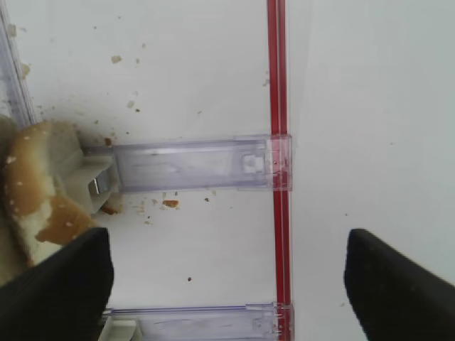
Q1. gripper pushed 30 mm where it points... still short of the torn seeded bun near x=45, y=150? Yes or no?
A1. Yes

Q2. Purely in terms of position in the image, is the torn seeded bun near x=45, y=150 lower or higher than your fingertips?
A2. Higher

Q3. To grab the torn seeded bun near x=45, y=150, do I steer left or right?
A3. Left

